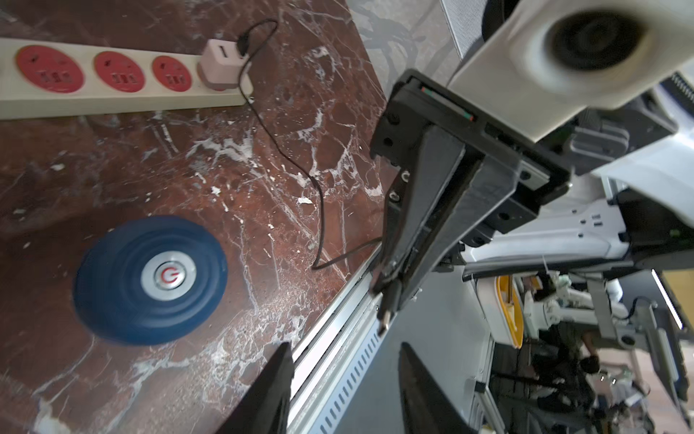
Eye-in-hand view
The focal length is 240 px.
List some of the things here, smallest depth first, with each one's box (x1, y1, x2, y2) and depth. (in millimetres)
blue round button: [74, 216, 228, 345], 153 mm
black cable: [237, 18, 381, 271], 257 mm

